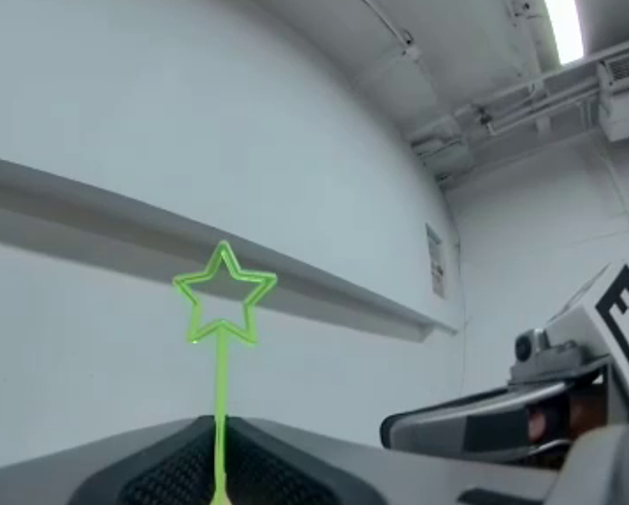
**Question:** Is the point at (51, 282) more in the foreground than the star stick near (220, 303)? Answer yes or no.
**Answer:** yes

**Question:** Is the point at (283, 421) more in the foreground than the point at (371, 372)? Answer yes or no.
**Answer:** yes

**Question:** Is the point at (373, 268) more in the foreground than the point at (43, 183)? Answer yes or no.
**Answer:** no

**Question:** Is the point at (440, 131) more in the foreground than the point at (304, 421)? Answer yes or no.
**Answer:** no

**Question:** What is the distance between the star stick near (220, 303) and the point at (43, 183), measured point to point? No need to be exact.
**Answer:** 66 cm

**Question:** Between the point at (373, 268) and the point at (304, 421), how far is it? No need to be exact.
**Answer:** 80 cm

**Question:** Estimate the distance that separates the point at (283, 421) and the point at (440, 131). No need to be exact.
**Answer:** 281 cm

